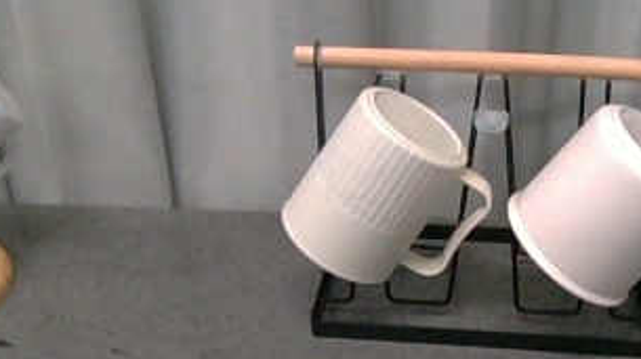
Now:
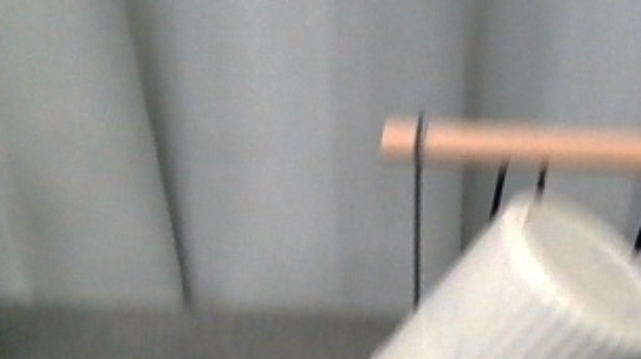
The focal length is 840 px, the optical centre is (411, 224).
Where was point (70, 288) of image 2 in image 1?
[90, 192]
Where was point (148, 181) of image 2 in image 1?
[148, 107]
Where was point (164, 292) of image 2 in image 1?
[158, 195]
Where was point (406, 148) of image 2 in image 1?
[308, 57]
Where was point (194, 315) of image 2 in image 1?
[179, 210]
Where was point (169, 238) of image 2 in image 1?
[163, 151]
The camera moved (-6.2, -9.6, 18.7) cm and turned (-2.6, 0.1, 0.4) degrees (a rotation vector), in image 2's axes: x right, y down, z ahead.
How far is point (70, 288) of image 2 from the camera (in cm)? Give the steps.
Match in image 1: (90, 192)
Lens distortion: small
Without the rotation = (90, 192) rotated by (2.6, -0.1, -0.4) degrees = (87, 156)
Parallax in y = 156 - 288 = -132 px
Pixels from centre = 156 - 224 = -68 px
Depth = (focal length * move down - pixels from centre * move ahead) / parallax = (840 * (-9.6) - (-68) * 18.7) / (-132) = (-8064 - (-1271.6)) / (-132) = -6792.4 / (-132) = 51.5 cm
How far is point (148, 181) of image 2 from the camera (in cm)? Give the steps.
Match in image 1: (148, 107)
Lens distortion: small
Without the rotation = (148, 107) rotated by (2.6, -0.1, -0.4) degrees = (143, 70)
Parallax in y = 70 - 181 = -111 px
Pixels from centre = 70 - 224 = -154 px
Depth = (focal length * move down - pixels from centre * move ahead) / parallax = (840 * (-9.6) - (-154) * 18.7) / (-111) = (-8064 - (-2879.8)) / (-111) = -5184.2 / (-111) = 46.7 cm
